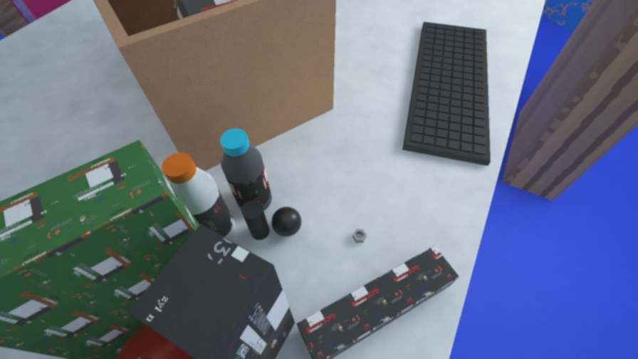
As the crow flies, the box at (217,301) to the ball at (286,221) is 208 mm.
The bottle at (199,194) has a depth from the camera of 349 mm.
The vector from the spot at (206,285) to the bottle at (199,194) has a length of 153 mm.
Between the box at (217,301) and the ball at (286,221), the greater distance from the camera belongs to the ball.
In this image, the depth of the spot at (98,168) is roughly 243 mm.
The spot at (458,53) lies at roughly 638 mm from the camera.
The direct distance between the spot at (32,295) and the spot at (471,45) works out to 739 mm.
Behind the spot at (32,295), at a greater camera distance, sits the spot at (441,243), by 211 mm.
